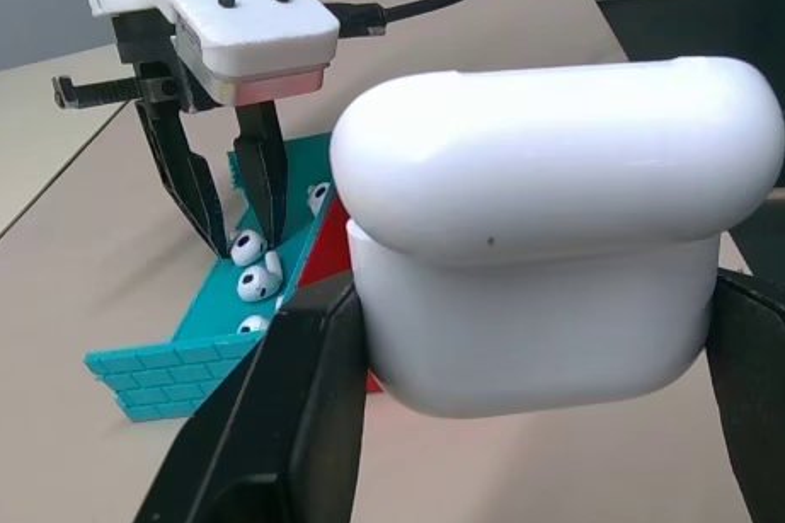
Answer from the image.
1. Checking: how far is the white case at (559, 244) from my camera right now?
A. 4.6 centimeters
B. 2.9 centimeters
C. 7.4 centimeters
C. 7.4 centimeters
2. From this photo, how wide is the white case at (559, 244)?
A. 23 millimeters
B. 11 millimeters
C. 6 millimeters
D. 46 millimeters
D. 46 millimeters
